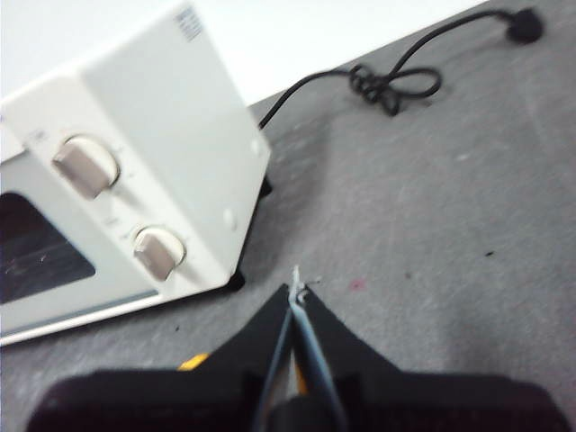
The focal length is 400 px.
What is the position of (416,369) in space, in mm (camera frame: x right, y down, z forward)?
(67, 85, 225)

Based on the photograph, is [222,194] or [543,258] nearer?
[543,258]

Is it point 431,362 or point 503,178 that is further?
point 503,178

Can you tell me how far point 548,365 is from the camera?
0.196 meters

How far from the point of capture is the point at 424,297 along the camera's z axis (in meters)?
0.259

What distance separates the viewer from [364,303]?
0.276 m

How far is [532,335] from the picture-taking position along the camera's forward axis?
21.1 cm

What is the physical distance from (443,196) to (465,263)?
77 mm

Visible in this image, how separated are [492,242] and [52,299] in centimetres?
35.3

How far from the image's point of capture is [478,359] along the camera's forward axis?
0.700 feet

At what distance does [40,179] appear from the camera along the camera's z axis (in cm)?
26.9

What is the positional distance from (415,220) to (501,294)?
9.5 centimetres

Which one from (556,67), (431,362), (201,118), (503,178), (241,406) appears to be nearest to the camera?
(241,406)

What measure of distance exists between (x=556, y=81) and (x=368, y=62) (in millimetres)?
332

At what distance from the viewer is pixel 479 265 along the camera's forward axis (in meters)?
0.259

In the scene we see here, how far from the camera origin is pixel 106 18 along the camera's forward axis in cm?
68.5

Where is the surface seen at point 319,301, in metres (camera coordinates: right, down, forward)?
(0.007, 0.024, 0.111)
